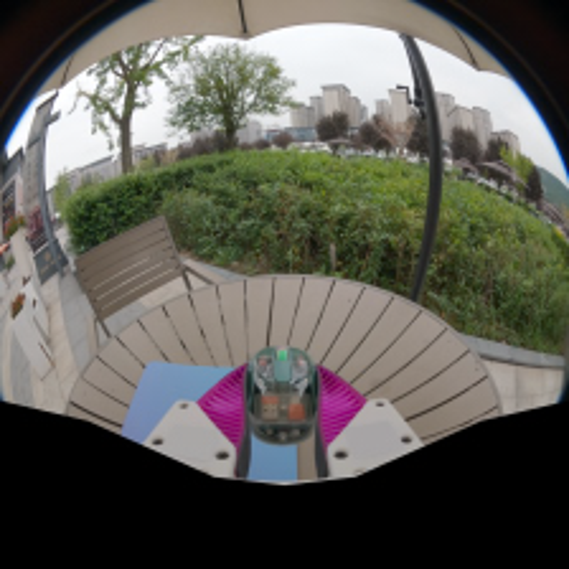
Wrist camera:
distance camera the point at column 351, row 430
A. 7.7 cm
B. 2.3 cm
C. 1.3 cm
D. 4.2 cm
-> A
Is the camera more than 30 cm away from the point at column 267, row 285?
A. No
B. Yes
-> B
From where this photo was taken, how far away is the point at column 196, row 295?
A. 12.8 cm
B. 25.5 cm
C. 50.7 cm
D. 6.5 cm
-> C
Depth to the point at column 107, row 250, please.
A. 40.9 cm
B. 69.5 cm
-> B
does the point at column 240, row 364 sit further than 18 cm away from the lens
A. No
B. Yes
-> B
